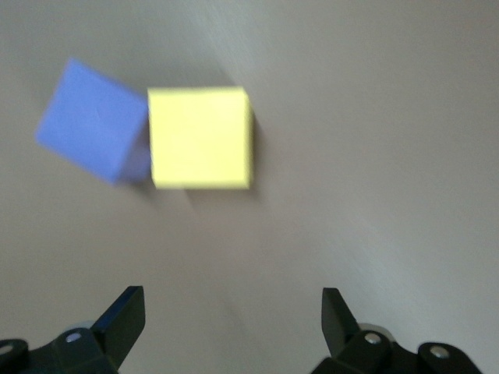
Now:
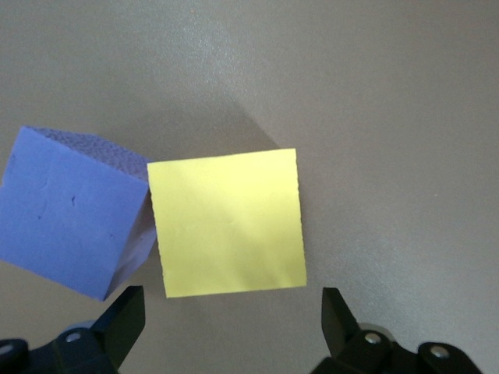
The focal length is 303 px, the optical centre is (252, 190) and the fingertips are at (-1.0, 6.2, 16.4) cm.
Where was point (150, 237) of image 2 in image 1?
[147, 155]
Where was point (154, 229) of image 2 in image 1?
[150, 142]
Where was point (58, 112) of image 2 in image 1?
[90, 62]
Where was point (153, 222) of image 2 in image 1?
[150, 136]
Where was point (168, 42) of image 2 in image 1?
[174, 15]
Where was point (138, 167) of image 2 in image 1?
[143, 98]
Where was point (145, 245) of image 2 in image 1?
[144, 160]
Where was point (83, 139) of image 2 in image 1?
[106, 78]
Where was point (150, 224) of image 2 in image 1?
[147, 143]
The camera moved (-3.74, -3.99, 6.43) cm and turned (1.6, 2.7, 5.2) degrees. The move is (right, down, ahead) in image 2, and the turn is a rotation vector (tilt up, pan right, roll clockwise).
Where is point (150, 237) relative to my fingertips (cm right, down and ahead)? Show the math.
In image 1: (147, 155)
Lens distortion: small
Corrected for the turn = (147, 155) rotated by (-1.6, -2.7, -5.2) degrees = (129, 173)
Parallax in y = 173 - 237 = -64 px
Pixels from centre = 173 - 190 = -17 px
Depth = (focal length * move down - pixels from centre * move ahead) / parallax = (303 * (-3.99) - (-17) * 6.43) / (-64) = (-1208.97 - (-109.31)) / (-64) = -1099.66 / (-64) = 17.2 cm
Right of the camera = (x - centre x) * depth / focal length = (150 - 252) * 17.2 / 303 = -5.8 cm
Down from the camera = (y - centre y) * depth / focal length = (237 - 190) * 17.2 / 303 = 2.7 cm
Offset = (right, down, depth) - fingertips = (-5.8, 2.7, 17.2) - (-1.0, 6.2, 16.4) = (-4.8, -3.5, 0.8) cm
Between the fingers? no
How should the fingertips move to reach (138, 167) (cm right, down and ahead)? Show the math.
In image 1: (143, 98)
Lens distortion: small
Corrected for the turn = (143, 98) rotated by (-1.6, -2.7, -5.2) degrees = (120, 116)
Parallax in y = 116 - 167 = -51 px
Pixels from centre = 116 - 190 = -74 px
Depth = (focal length * move down - pixels from centre * move ahead) / parallax = (303 * (-3.99) - (-74) * 6.43) / (-51) = (-1208.97 - (-475.82)) / (-51) = -733.15 / (-51) = 14.4 cm
Right of the camera = (x - centre x) * depth / focal length = (138 - 252) * 14.4 / 303 = -5.4 cm
Down from the camera = (y - centre y) * depth / focal length = (167 - 190) * 14.4 / 303 = -1.1 cm
Offset = (right, down, depth) - fingertips = (-5.4, -1.1, 14.4) - (-1.0, 6.2, 16.4) = (-4.4, -7.3, -2.0) cm
Between the fingers? no
